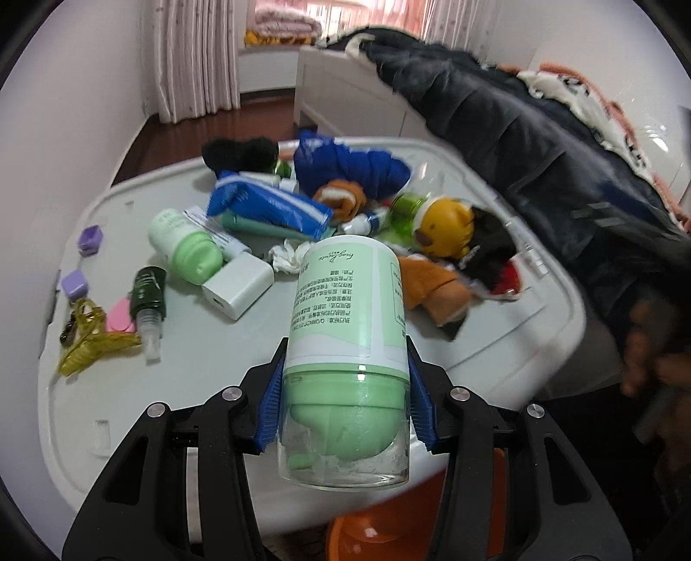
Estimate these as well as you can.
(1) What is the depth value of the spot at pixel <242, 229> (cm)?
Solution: About 26.2 cm
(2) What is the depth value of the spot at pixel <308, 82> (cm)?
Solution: About 103.6 cm
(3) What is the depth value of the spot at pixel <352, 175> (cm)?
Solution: About 29.0 cm
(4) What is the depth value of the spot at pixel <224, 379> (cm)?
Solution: About 17.6 cm
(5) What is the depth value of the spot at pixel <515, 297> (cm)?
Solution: About 25.9 cm
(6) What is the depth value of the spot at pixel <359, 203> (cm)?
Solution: About 28.0 cm
